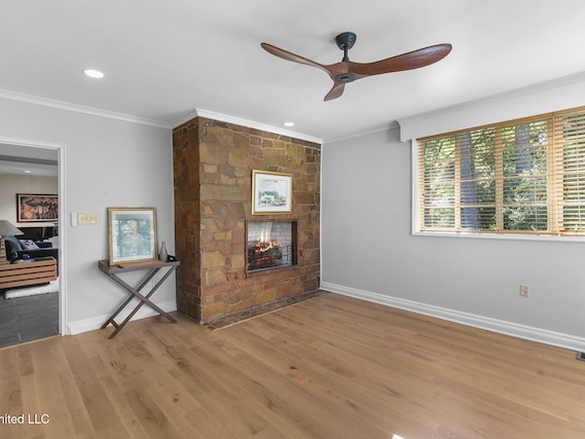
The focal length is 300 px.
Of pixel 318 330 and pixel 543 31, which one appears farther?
pixel 318 330

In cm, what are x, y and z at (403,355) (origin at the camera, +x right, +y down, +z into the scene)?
(97, 119, 265)

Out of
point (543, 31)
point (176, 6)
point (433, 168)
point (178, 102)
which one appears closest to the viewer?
point (176, 6)

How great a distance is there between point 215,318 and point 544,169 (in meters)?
3.72

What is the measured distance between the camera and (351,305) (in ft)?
13.1

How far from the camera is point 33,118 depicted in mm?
2879

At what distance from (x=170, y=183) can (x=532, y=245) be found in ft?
13.1

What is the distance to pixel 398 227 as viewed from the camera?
12.8ft

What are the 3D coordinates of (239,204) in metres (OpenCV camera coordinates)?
(-0.66, -0.19, 3.70)

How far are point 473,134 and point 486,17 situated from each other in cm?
174

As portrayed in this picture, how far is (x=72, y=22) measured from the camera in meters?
1.75

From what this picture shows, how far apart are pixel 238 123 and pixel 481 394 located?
3.44m

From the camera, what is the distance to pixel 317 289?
475 centimetres

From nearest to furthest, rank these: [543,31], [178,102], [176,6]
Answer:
[176,6] < [543,31] < [178,102]

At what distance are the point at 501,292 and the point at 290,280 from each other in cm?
248

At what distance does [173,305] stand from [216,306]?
0.70m

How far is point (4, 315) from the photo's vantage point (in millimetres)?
3600

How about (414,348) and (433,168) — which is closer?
(414,348)

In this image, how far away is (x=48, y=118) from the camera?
2955 mm

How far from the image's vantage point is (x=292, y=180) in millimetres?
4313

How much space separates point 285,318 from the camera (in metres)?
3.54

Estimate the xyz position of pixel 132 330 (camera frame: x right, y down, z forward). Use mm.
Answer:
(-1711, 1182, 3183)
